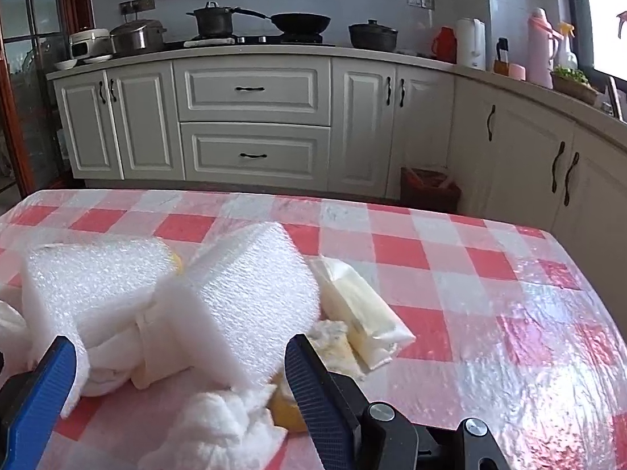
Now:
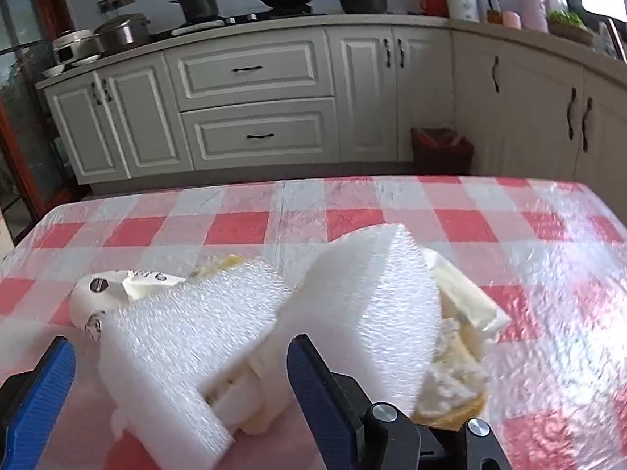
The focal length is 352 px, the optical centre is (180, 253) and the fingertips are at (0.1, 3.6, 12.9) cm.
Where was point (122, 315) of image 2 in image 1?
[34, 255]
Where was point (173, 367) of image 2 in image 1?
[62, 302]
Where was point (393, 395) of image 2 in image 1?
[241, 363]
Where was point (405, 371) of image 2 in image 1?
[257, 345]
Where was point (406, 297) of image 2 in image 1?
[269, 282]
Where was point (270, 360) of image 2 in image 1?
[155, 323]
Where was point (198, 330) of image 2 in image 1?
[90, 280]
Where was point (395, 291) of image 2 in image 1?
[255, 275]
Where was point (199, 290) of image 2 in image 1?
[98, 250]
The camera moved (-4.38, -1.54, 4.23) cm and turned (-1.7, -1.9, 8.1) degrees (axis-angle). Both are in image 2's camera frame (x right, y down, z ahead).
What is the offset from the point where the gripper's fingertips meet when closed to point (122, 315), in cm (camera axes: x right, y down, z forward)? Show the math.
Same point in image 1: (34, 255)
Lens distortion: too large to triangulate
Depth by eye ≈ 11.9 cm
Right of the camera = (x - centre x) · depth / focal length = (122 - 180) · 11.9 / 352 = -2.0 cm
Down from the camera = (y - centre y) · depth / focal length = (315 - 253) · 11.9 / 352 = 2.1 cm
From the fingertips = (right, down, depth) - fingertips = (-2.0, 2.1, 11.9) - (0.1, 3.6, 12.9) = (-2.1, -1.5, -1.0) cm
Is that point where the fingertips would close? maybe
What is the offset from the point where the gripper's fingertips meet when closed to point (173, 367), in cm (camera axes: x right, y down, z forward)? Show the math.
Same point in image 1: (62, 302)
Lens distortion: too large to triangulate
Depth by eye ≈ 11.0 cm
Right of the camera = (x - centre x) · depth / focal length = (173 - 180) · 11.0 / 352 = -0.2 cm
Down from the camera = (y - centre y) · depth / focal length = (367 - 253) · 11.0 / 352 = 3.6 cm
From the fingertips = (right, down, depth) - fingertips = (-0.2, 3.6, 11.0) - (0.1, 3.6, 12.9) = (-0.3, 0.0, -1.9) cm
Is that point where the fingertips would close? yes
